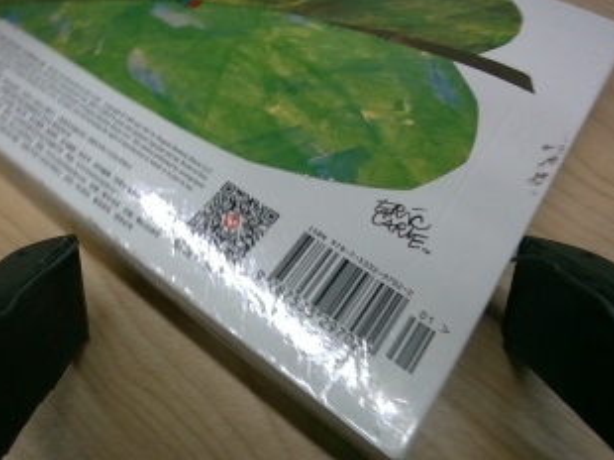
Depth estimate for the QR code near column 232, row 221, please.
1) 132 millimeters 2) 84 millimeters
Answer:
2)
how long is the thing, the barcode near column 315, row 272
1) 22 millimeters 2) 81 millimeters 3) 42 millimeters 4) 12 millimeters
Answer:
1)
Would you mind estimating how wide the barcode near column 315, row 272 is? Measure in mm.
Answer:
11 millimeters
Camera distance of the book near column 300, row 137?
1) 92 millimeters 2) 135 millimeters
Answer:
1)
Say how far the QR code near column 232, row 221 is from the book near column 300, row 137. Measure in mm.
Answer:
24 millimeters
